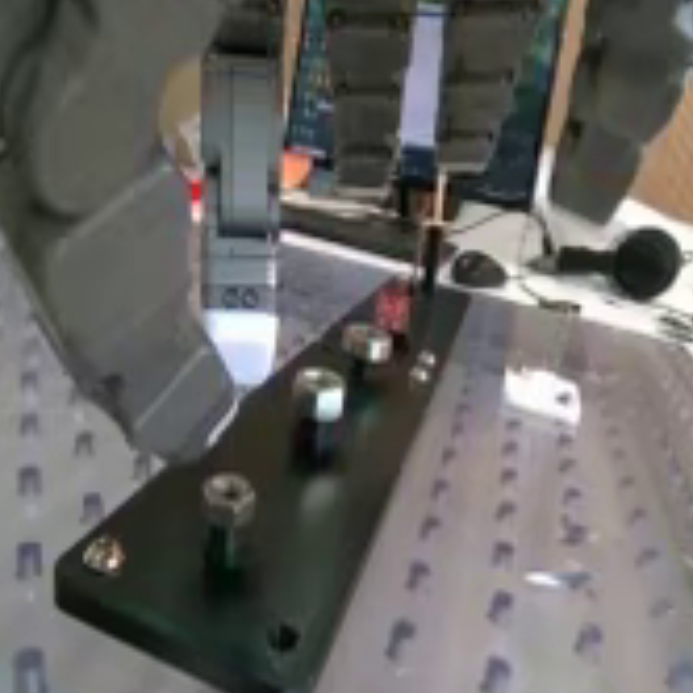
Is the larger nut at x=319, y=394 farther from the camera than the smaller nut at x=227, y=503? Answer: yep
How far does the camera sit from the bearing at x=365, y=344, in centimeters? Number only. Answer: 26.8
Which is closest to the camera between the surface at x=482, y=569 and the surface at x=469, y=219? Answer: surface at x=482, y=569
